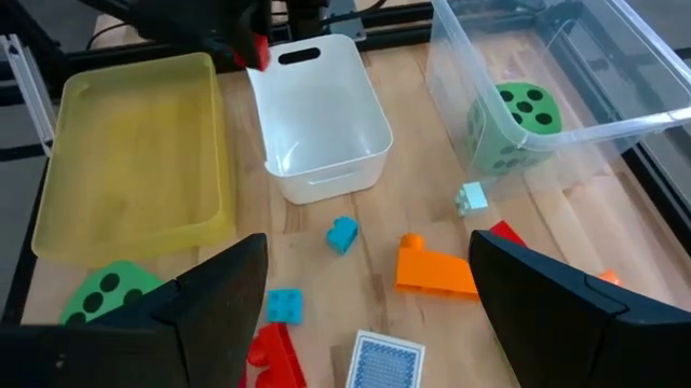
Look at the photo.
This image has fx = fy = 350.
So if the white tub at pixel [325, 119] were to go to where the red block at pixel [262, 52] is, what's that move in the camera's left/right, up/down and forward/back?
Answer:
Left 5.6 cm, then up 3.9 cm, then back 13.5 cm
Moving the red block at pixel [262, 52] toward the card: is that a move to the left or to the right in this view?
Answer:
Right
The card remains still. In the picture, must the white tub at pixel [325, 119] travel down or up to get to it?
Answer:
Down
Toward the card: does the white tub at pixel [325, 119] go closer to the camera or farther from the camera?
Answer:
Closer
